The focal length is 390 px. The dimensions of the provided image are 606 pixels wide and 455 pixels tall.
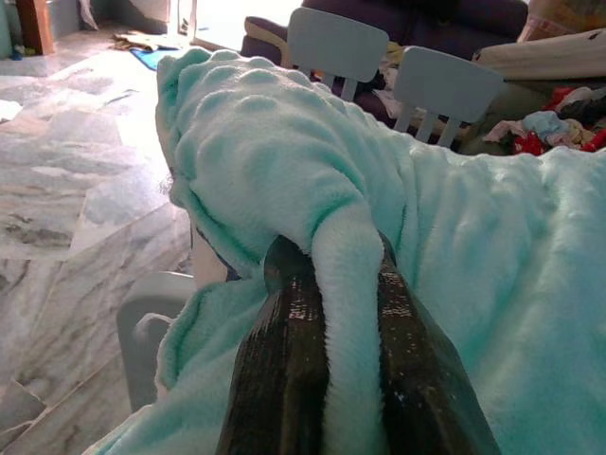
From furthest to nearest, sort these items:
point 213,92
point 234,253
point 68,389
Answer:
point 68,389 > point 213,92 > point 234,253

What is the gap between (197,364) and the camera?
99 millimetres

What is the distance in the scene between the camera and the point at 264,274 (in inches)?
3.49

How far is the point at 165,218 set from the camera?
1301 mm

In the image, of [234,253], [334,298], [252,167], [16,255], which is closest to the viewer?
[334,298]

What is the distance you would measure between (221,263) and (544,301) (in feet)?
0.309

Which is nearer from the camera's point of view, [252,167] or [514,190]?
[252,167]

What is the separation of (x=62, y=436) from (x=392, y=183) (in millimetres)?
935

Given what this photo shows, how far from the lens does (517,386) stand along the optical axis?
91 mm

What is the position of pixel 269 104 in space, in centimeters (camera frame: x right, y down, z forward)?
(-1.1, -3.6, 10.9)

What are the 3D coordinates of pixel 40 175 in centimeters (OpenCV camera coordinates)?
(-90.8, -19.0, 129.6)

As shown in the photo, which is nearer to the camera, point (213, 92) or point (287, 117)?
point (287, 117)

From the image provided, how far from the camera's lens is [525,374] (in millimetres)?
92

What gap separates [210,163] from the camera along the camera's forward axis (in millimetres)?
105

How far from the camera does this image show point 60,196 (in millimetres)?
1250

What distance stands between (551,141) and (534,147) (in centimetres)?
4.9

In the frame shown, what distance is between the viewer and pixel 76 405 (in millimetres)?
820

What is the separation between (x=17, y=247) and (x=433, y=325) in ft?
4.268

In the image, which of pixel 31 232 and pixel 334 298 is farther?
pixel 31 232

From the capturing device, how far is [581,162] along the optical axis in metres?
0.163

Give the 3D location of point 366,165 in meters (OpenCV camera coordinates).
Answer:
(0.019, -0.020, 0.119)

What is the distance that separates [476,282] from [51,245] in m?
1.263

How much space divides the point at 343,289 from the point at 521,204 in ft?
0.355
